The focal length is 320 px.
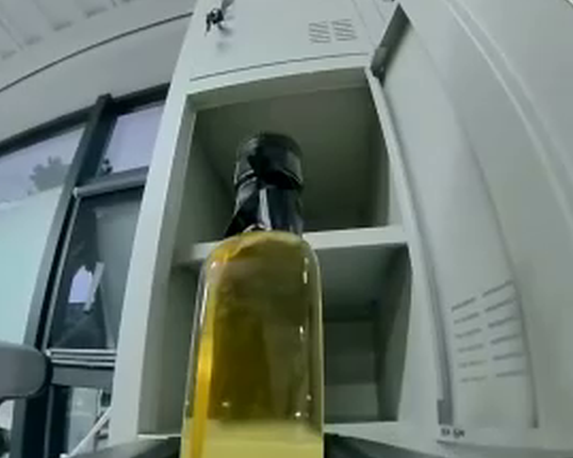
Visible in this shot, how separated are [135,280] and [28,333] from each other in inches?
46.25

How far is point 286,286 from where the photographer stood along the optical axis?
0.10 metres

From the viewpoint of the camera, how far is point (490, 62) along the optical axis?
0.649 feet

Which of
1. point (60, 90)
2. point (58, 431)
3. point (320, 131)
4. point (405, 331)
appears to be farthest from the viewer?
point (60, 90)

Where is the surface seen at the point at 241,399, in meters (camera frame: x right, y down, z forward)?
(-0.012, 0.047, 0.080)

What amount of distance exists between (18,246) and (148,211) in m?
1.62

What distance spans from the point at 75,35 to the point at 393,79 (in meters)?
2.05

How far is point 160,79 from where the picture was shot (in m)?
1.70

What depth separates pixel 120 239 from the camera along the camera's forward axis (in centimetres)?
132.1

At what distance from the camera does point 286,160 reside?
12.9cm

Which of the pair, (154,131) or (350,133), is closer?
(350,133)

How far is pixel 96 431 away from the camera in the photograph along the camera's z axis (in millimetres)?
585

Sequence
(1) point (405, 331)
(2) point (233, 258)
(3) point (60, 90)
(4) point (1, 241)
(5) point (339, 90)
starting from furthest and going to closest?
1. (3) point (60, 90)
2. (4) point (1, 241)
3. (5) point (339, 90)
4. (1) point (405, 331)
5. (2) point (233, 258)

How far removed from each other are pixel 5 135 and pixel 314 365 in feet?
9.19

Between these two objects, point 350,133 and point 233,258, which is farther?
point 350,133

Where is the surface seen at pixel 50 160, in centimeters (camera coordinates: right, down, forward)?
(-143.5, -46.8, 166.8)

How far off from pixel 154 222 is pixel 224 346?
0.27 m

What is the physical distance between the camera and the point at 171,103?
42.4cm

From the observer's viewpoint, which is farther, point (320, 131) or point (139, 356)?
point (320, 131)

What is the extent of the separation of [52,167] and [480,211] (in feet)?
6.95

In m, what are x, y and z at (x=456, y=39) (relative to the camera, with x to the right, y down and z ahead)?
(0.137, -0.155, 0.231)

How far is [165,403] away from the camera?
10.38 inches

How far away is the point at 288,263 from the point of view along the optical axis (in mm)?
103
